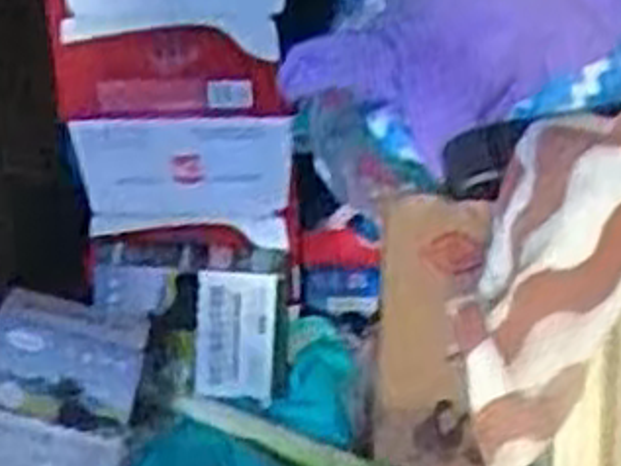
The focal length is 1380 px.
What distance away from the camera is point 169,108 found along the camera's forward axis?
4.801ft

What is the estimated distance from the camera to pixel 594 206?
0.788m

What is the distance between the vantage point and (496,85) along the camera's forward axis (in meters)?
1.217

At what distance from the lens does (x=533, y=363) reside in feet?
2.626

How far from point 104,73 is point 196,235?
0.225m

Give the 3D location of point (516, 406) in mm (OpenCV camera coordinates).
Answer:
(120, 101, 799)

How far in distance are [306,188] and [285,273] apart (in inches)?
3.66

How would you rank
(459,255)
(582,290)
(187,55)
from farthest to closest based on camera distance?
(187,55) > (459,255) > (582,290)

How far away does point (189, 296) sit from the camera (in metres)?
1.439

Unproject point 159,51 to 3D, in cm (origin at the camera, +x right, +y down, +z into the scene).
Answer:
(-14.3, -17.2, 133.9)

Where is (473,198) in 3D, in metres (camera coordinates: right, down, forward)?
(0.142, -0.030, 1.205)

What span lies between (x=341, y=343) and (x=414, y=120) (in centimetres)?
31.0

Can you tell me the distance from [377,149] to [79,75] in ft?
1.243

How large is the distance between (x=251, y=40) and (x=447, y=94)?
0.324 meters

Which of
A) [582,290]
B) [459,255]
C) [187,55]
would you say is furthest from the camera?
[187,55]

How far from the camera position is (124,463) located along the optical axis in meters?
1.487

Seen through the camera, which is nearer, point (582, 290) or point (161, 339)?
point (582, 290)

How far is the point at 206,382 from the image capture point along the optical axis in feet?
5.099

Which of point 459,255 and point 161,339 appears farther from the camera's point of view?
point 161,339

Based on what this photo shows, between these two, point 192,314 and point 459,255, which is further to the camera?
point 192,314

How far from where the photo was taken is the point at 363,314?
163.2cm

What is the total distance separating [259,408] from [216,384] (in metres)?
0.060

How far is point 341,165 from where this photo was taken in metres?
1.277
